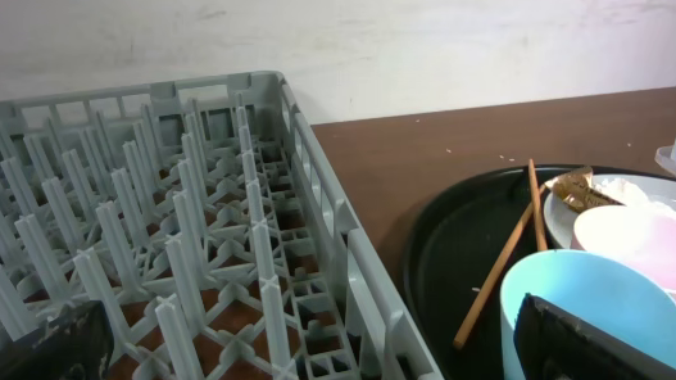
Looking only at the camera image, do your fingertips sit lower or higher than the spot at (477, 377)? The fingertips are higher in the camera image.
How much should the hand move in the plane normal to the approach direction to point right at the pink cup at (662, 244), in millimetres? The in-plane displacement from the gripper axis to the pink cup at (662, 244) amounts to 215 mm to the right and 80 mm down.
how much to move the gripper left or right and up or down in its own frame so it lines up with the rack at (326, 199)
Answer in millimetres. Aligning the claw with the rack at (326, 199) in the tool frame takes 7 mm to the right and 73 mm down.
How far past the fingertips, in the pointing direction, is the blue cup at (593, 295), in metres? Along the tool axis, the blue cup at (593, 295) sits beyond the tool tip by 0.105 m.
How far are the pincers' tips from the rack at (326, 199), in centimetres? The rack at (326, 199) lies roughly 20.0 cm from the fingertips.
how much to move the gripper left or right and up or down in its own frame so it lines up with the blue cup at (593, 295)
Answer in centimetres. To center the blue cup at (593, 295) on the tool axis, the gripper moves 15.3 cm to the right and 8.8 cm down.
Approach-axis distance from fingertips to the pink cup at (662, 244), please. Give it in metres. The gripper's remaining advance to be level with the pink cup at (662, 244) is 0.141 m.
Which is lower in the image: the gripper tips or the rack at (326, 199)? In the image, the gripper tips appear lower than the rack at (326, 199).
